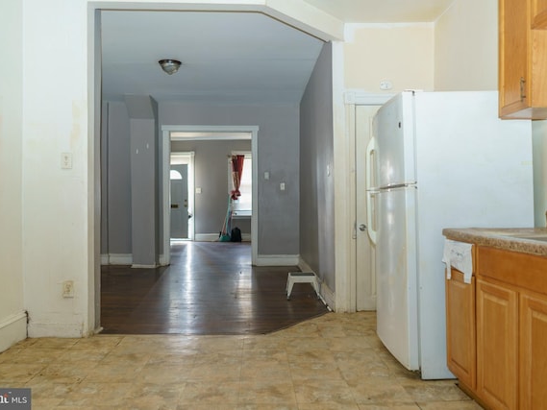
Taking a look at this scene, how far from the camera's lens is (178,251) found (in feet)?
28.9

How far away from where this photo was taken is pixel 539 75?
6.33ft

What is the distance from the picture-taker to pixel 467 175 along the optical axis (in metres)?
2.22

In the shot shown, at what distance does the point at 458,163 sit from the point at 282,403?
1.49 metres

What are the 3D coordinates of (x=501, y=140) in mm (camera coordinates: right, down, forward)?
(1197, -339, 2235)

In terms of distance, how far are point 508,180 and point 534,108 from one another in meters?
0.40

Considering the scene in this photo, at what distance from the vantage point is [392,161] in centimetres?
240

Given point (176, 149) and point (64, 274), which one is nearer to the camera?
point (64, 274)

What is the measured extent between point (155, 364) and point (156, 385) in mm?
297

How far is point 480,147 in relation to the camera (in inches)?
88.0

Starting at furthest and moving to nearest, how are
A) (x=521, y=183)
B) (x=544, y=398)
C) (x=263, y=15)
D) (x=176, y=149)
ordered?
(x=176, y=149)
(x=263, y=15)
(x=521, y=183)
(x=544, y=398)

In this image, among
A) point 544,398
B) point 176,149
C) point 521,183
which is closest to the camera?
point 544,398

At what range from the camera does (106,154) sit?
655 cm

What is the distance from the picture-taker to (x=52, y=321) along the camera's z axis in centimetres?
291

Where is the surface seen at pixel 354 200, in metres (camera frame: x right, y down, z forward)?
(0.70, -0.04, 3.66)

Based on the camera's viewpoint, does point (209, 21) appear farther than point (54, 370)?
Yes

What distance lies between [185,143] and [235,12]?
8025mm

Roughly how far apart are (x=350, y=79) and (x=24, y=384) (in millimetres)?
3137

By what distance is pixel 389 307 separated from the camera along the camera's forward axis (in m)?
2.49

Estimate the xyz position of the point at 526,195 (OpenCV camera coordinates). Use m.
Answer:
(1.31, -0.05, 2.20)

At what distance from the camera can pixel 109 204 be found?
657 centimetres

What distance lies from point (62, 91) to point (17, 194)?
76 centimetres

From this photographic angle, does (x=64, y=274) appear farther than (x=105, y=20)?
No
